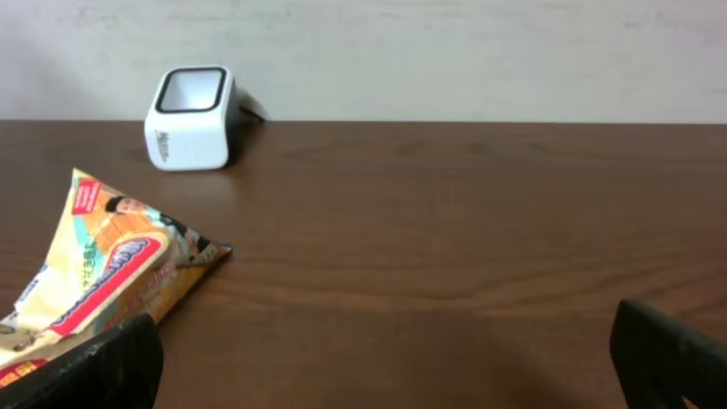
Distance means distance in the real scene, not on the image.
**how far is it the spot at 323,248 to the spot at 449,383
A rough figure will do.**
Approximately 16 centimeters.

**Determine the distance from the spot at 417,22 to the spot at 49,123. A rough figure will do.**
Approximately 54 centimeters.

**Hey, which is nearer the camera, the spot at 417,22 or the spot at 49,123?**
The spot at 417,22.

**Which is the more faraway one, the spot at 449,182 or the spot at 449,383?**
The spot at 449,182.

**What's the front-to-back distance from the spot at 455,363 to the spot at 617,10, relative to the camera? A rough figure will do.**
Approximately 22 centimeters.

**Camera-to-spot at 323,248 range? A rough figure will do.**
Approximately 38 centimeters.

**How far from the spot at 449,182 is the spot at 617,10? A rough figure will do.**
Approximately 29 centimeters.

